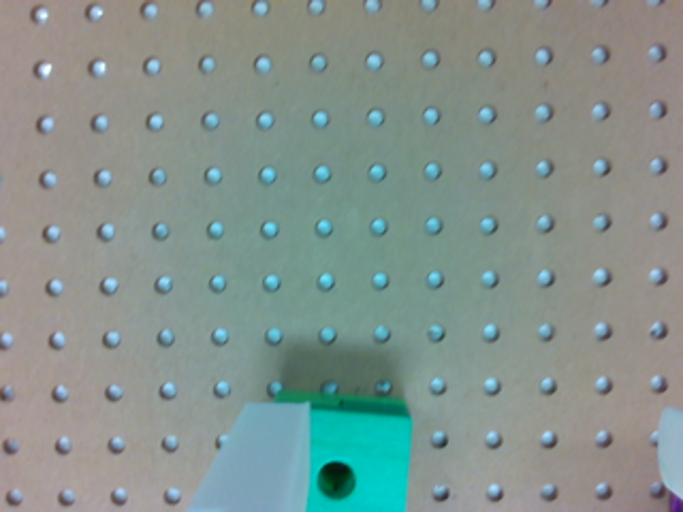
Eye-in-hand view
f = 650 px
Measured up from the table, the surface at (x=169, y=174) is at 0 inches.
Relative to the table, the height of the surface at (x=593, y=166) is 0 inches.
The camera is 12 inches above the table.
